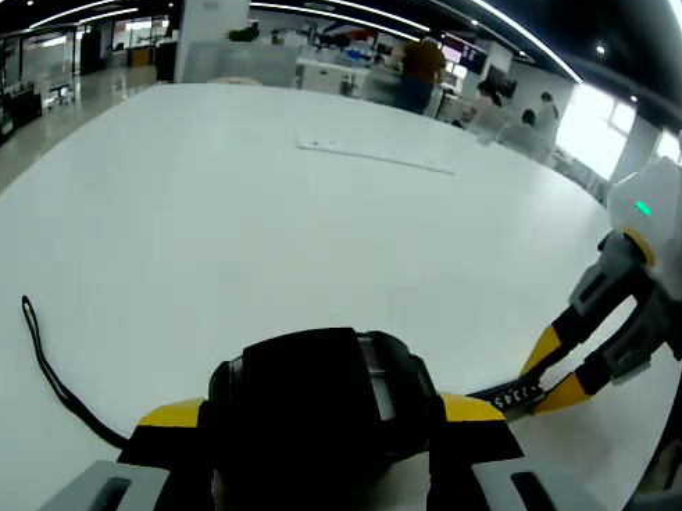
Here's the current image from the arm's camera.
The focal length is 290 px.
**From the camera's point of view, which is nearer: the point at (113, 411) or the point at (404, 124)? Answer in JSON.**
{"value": "point at (113, 411)"}

